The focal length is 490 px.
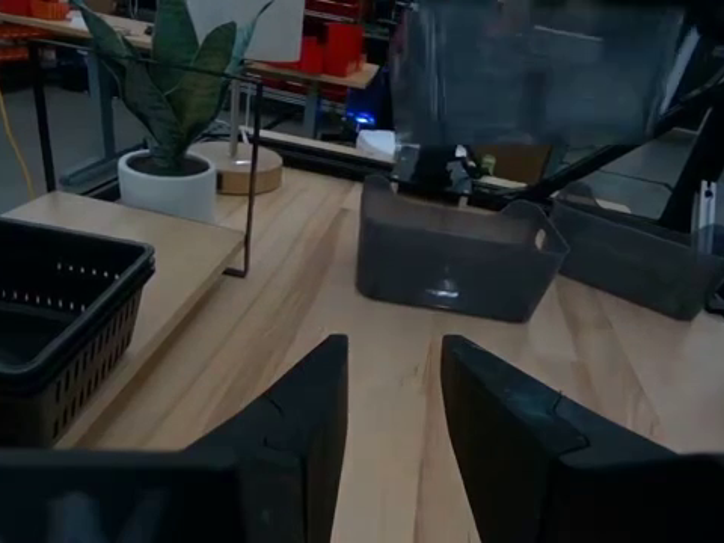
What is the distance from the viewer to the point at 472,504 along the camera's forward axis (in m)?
0.087

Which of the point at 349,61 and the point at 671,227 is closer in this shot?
the point at 671,227

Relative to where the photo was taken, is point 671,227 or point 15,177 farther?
point 15,177

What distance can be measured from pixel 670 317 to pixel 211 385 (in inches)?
19.90

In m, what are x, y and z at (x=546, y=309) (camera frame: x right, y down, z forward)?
(0.196, 0.041, 0.519)

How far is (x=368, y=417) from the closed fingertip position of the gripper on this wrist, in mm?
247

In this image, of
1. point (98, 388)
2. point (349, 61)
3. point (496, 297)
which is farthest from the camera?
point (349, 61)

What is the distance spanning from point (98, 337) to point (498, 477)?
21.7 cm

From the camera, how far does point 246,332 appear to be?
401 mm

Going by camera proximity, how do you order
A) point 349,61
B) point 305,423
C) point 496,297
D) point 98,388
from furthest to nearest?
point 349,61, point 496,297, point 98,388, point 305,423

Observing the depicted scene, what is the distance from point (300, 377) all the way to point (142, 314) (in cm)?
27.9

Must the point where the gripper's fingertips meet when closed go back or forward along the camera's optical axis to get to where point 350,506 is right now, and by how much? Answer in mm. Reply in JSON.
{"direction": "forward", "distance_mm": 170}

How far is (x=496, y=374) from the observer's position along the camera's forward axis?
0.273 ft

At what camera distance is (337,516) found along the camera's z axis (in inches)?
10.72

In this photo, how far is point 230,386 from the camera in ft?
1.130

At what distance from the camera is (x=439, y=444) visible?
333 mm

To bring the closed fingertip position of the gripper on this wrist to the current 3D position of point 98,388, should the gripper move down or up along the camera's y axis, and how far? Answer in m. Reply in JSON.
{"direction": "down", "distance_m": 0.042}

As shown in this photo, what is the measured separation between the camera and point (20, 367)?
0.184 metres

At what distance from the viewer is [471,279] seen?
461mm

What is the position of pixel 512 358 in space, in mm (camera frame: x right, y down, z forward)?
(133, 77, 434)

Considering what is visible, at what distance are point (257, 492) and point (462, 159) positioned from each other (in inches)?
29.55

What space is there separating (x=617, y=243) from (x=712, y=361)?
0.153 meters

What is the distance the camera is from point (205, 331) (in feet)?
1.291

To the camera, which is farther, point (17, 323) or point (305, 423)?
point (17, 323)

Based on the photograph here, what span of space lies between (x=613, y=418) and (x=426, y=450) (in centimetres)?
16.6

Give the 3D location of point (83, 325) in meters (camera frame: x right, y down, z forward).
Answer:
(-0.124, 0.024, 0.215)

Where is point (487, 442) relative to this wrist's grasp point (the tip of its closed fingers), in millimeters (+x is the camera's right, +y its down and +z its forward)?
(12, 8, -30)
